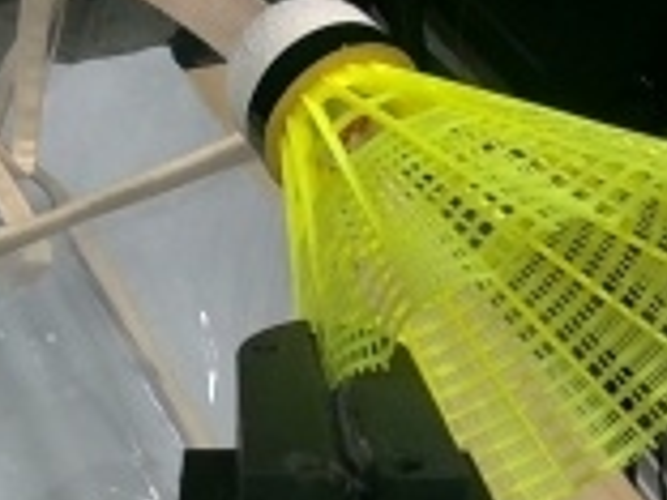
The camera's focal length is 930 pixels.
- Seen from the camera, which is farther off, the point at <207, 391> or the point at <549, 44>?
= point at <549, 44>
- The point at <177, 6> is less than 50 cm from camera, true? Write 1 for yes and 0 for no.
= 1
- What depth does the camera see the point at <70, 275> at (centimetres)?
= 41.9
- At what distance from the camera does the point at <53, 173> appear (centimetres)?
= 45.6
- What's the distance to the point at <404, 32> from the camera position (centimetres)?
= 149.3
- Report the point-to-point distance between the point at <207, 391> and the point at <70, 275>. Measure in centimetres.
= 8.6
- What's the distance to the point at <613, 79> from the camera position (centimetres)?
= 164.7
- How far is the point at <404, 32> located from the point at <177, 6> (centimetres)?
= 119.1
